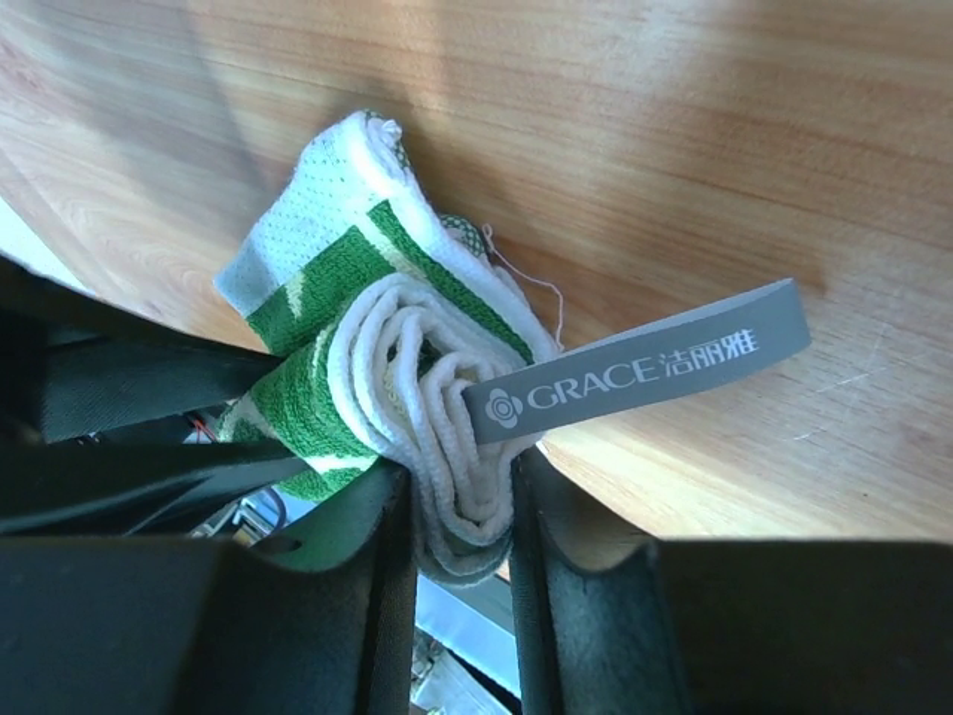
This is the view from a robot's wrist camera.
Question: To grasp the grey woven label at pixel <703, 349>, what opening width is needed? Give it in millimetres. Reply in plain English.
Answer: The physical width of the grey woven label at pixel <703, 349> comes out to 13 millimetres.

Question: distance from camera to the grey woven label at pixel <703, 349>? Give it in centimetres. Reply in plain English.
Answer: From where the picture was taken, the grey woven label at pixel <703, 349> is about 9.6 centimetres away.

